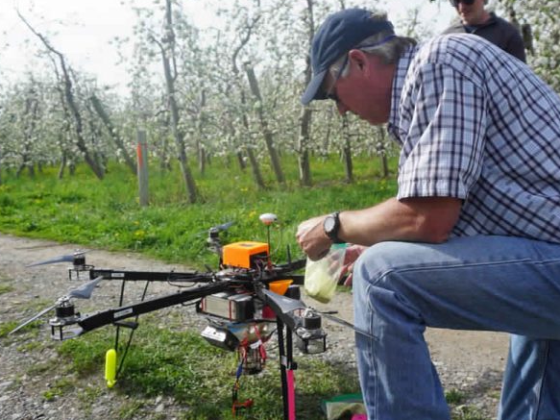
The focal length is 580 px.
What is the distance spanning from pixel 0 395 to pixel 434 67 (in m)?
2.98

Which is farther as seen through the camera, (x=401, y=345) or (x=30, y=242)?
(x=30, y=242)

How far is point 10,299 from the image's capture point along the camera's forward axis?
5.10 metres

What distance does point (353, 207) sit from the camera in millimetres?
8750

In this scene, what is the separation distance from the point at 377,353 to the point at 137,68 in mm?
13097

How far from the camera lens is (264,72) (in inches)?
604

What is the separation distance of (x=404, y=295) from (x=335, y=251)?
75cm

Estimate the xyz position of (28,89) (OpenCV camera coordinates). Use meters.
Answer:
(-12.05, -5.78, 28.59)

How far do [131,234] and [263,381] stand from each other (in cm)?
468

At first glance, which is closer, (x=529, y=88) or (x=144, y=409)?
(x=529, y=88)

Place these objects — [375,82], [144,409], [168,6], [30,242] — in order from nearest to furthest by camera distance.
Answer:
[375,82] → [144,409] → [30,242] → [168,6]

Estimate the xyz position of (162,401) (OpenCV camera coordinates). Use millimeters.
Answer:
(-598, 978, 3069)

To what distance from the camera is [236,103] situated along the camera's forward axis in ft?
44.0

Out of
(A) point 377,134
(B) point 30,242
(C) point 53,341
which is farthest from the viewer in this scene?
(A) point 377,134

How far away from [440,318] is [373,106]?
2.42ft

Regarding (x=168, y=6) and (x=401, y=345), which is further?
(x=168, y=6)

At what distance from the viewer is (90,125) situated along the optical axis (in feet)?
89.0

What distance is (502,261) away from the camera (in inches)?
64.4

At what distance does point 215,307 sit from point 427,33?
11.8 m

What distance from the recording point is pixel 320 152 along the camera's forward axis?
15.2 m

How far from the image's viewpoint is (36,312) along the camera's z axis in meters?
4.60

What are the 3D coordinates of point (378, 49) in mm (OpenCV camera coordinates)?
(329, -534, 1910)

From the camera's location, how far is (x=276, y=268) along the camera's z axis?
9.15 feet
